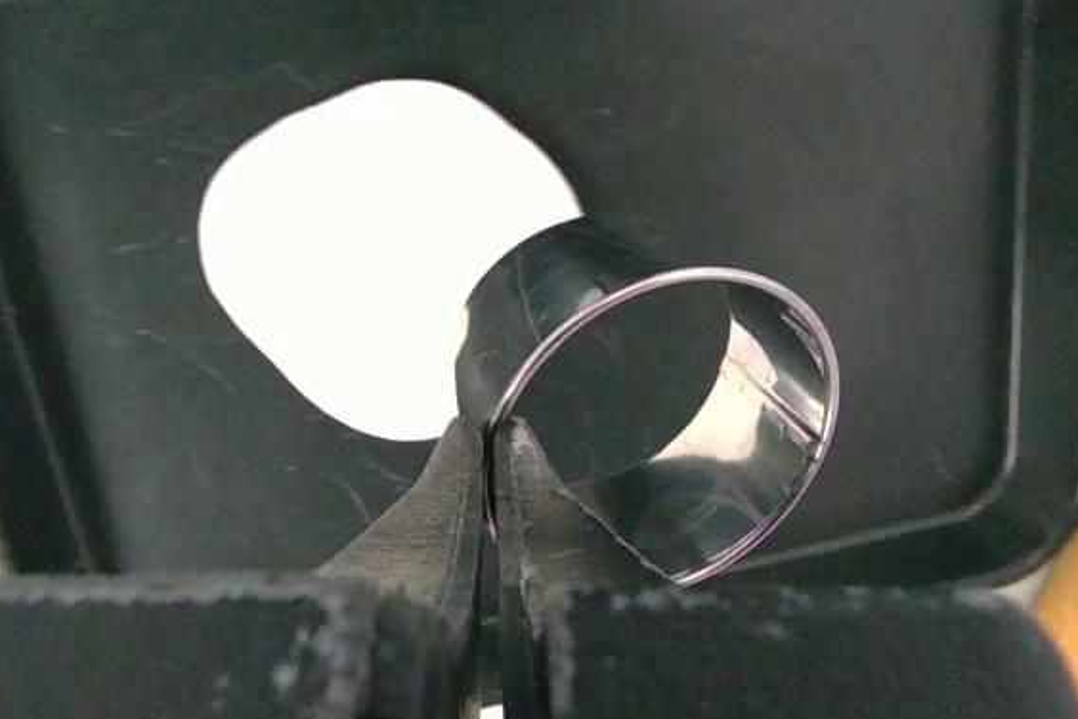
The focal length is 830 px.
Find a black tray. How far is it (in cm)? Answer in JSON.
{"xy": [903, 106], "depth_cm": 25.6}
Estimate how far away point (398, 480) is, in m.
0.26
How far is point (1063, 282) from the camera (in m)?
0.26
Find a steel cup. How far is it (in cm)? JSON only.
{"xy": [652, 394], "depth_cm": 26.7}
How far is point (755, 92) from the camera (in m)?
0.25
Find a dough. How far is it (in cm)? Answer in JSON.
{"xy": [346, 259], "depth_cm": 23.7}
